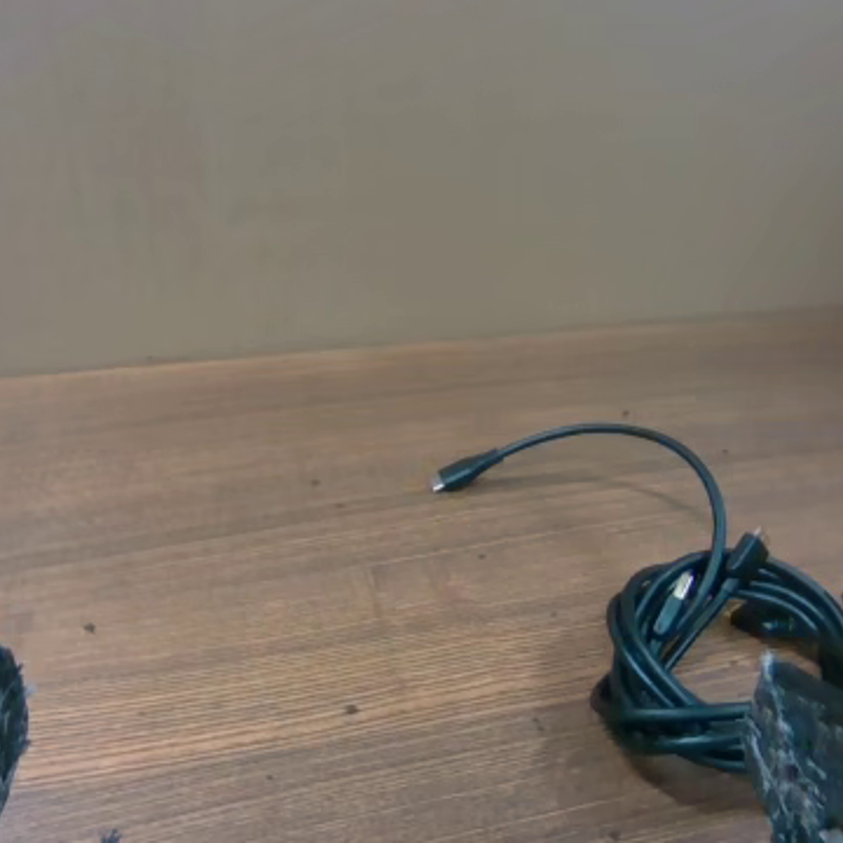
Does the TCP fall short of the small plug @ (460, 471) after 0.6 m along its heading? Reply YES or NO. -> NO.
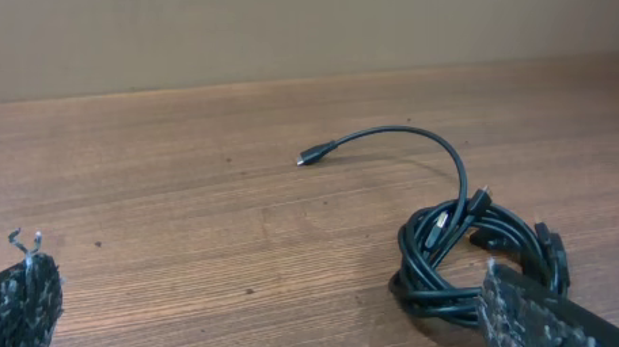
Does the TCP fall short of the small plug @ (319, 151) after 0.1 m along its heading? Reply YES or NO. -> YES.
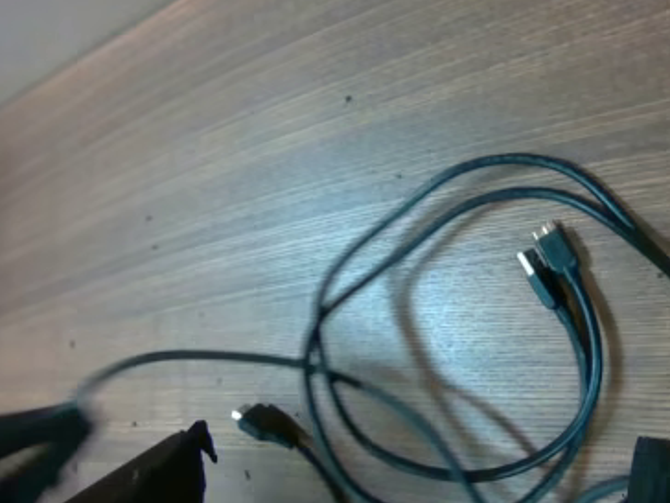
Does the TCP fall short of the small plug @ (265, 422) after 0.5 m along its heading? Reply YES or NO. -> NO.
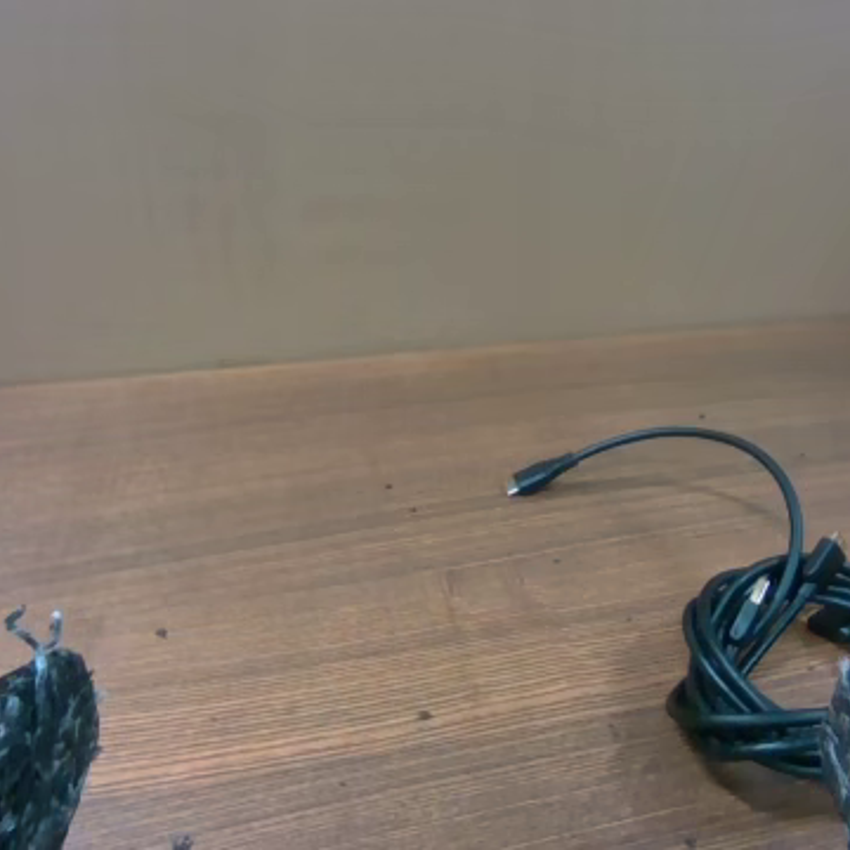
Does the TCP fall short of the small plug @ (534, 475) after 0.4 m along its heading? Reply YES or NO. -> NO.
